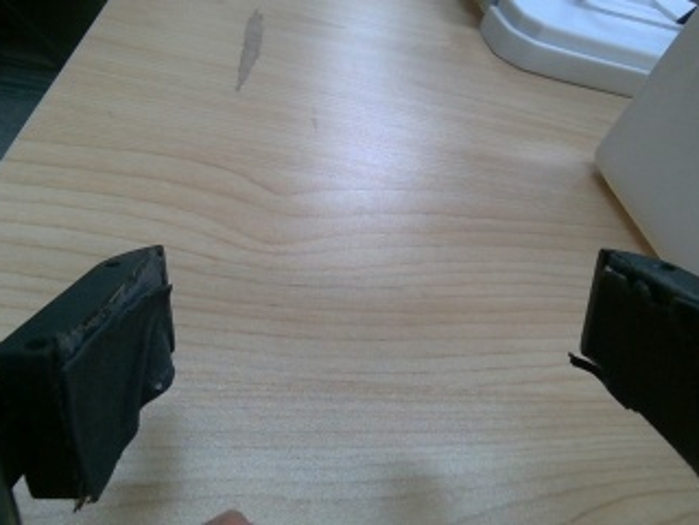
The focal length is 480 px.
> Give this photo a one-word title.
Gripper
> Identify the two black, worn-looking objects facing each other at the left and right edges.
The gripper's fingers
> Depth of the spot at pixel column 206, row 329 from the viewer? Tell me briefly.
Along the camera's viewing axis, the spot at pixel column 206, row 329 is 4.9in out.
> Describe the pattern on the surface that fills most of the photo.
It has a light wood grain with wavy, roughly horizontal lines.
